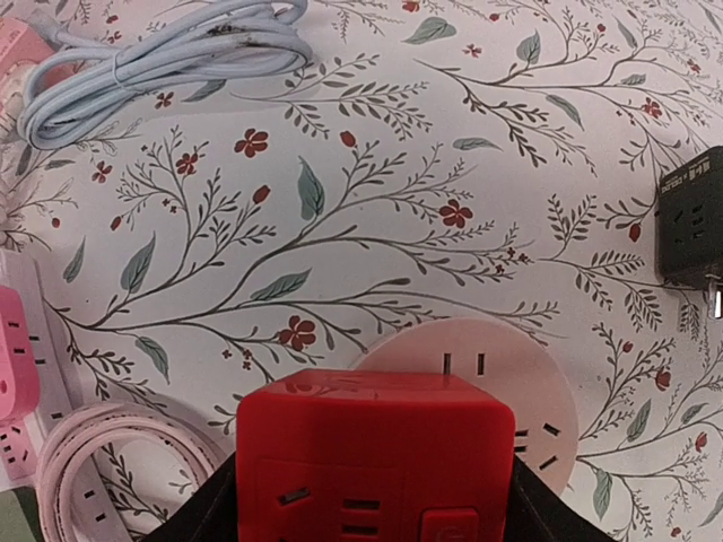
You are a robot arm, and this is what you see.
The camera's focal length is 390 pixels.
Distance of point (653, 63) from the lens, in centimetres?
19.1 cm
Please report the distance between the lens and point (81, 93). (Unit: centimetres)
14.9 cm
Is point (298, 342) out past 9 cm from the camera? Answer yes or no.
Yes
I'm wondering how far point (81, 93) is from point (298, 342). (Unit: centimetres)
17.2 cm
What's the distance from my viewpoint to point (371, 55), in centimetres?
18.9 cm
How do point (632, 498) and point (649, 137) compare, which is closer to the camera?
Point (632, 498)
I want to know how far point (664, 235) is from the camera. (Unit: centimetres)
15.9 cm
